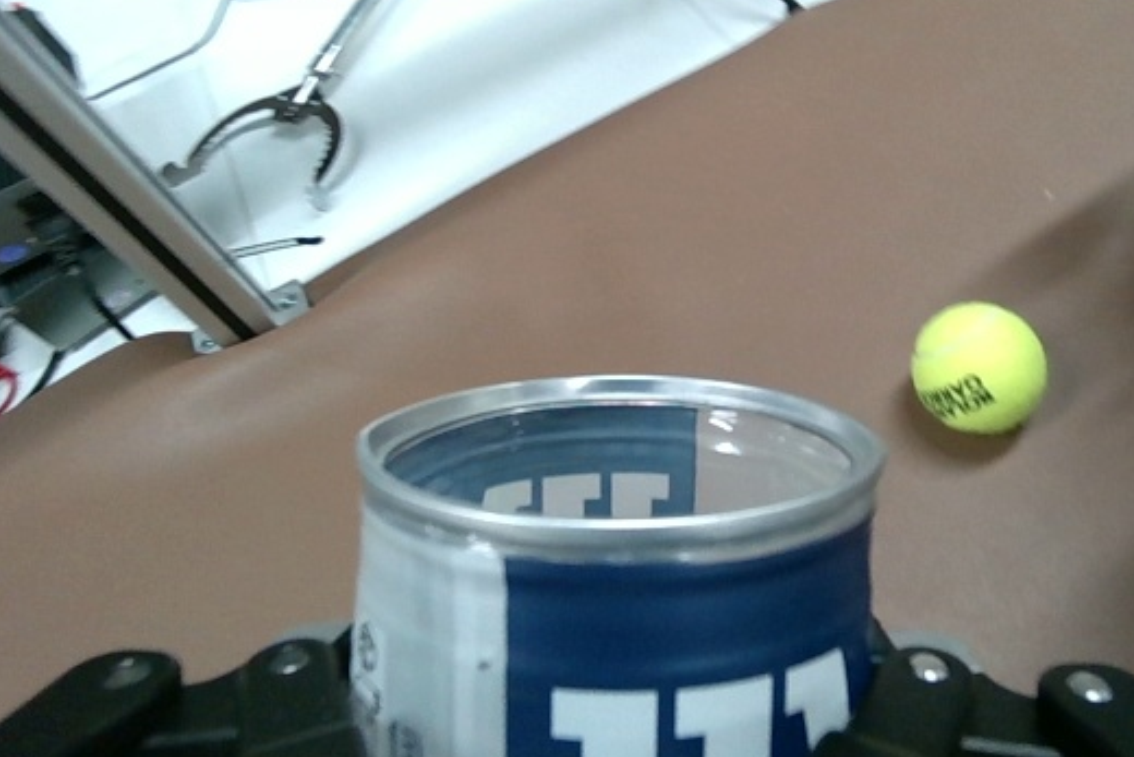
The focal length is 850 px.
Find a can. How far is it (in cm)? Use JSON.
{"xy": [616, 581], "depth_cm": 8.5}
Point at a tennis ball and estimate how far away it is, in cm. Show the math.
Pixel: (978, 363)
Edges: (910, 367), (1045, 367)
Span in the image = 1045 − 910 = 135 px
Actual span ≈ 6.8 cm
Distance from the camera = focal length × actual span ÷ span in the image = 850 × 6.8 ÷ 135 = 42.8 cm
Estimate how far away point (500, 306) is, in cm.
56.9
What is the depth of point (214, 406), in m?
0.548
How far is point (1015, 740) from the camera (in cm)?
10.0
